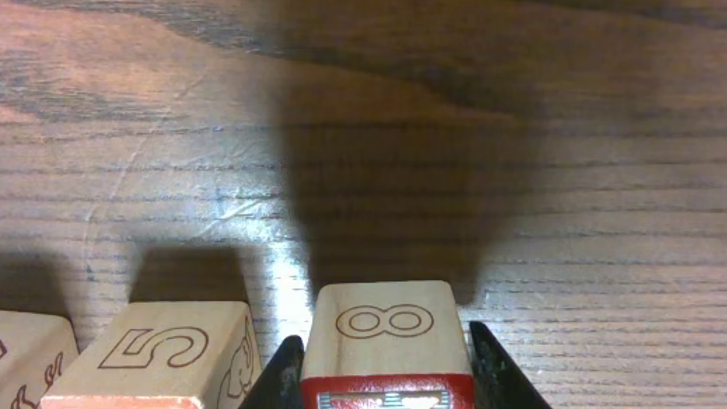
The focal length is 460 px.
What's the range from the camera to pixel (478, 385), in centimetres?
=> 7.5 cm from the camera.
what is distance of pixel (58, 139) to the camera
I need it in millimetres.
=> About 95 mm.
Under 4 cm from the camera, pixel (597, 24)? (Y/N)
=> N
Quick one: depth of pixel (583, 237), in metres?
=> Roughly 0.097 m.
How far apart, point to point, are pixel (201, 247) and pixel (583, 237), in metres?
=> My estimate is 0.084 m.
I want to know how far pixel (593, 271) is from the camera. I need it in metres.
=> 0.100 m, roughly.
